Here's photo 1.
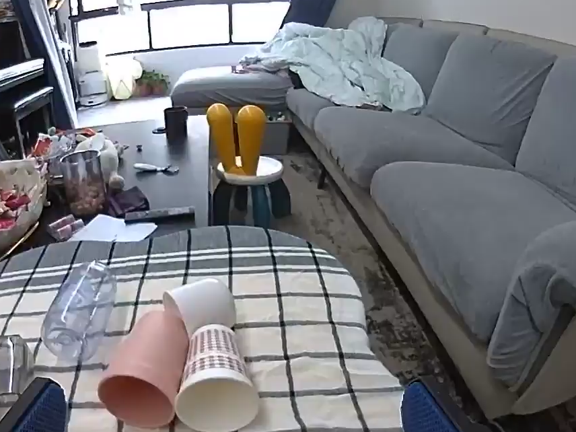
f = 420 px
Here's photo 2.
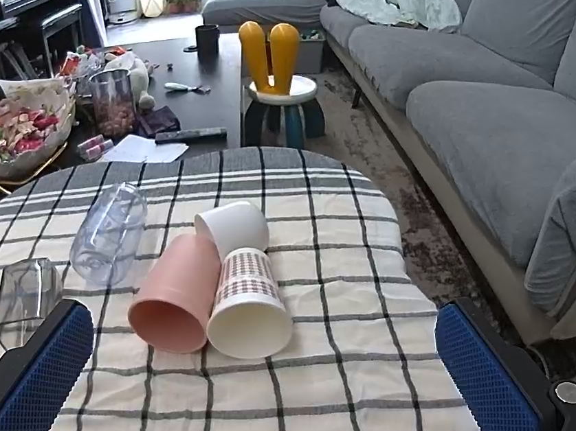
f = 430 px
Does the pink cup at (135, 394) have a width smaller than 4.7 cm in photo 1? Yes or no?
No
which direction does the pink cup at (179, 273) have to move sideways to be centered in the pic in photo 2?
Right
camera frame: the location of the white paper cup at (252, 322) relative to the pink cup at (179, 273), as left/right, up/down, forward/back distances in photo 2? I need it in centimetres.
6 cm right; 4 cm down; 2 cm back
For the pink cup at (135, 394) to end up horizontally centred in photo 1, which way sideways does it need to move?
Right
